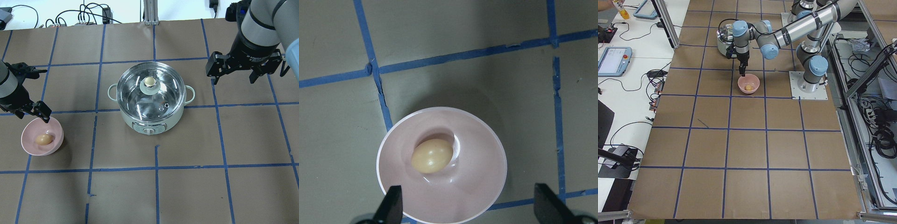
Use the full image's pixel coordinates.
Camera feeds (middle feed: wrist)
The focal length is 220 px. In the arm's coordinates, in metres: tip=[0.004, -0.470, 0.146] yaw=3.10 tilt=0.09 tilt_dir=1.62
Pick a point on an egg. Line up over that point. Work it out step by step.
Egg: at (431, 156)
Where the gripper would land: (458, 132)
Gap right in the picture ≈ -0.035 m
Gap up in the picture ≈ -0.021 m
Picture right, in the arm's axes = (cos(yaw), sin(yaw)) = (cos(3.10), sin(3.10)) = (-0.999, 0.042)
Picture up, in the arm's axes = (-sin(yaw), cos(yaw)) = (-0.042, -0.999)
Move = gap right * picture right + gap up * picture up = -0.035 * (-0.999, 0.042) + (-0.021) * (-0.042, -0.999) = (0.036, 0.020) m
Goal = tip + move = (0.004, -0.470) + (0.036, 0.020) = (0.040, -0.450) m
Length of the move = sqrt(0.036^2 + 0.020^2) = 0.041 m
Lined up before the move (within 0.02 m)? 0.041 >= 0.02, so no
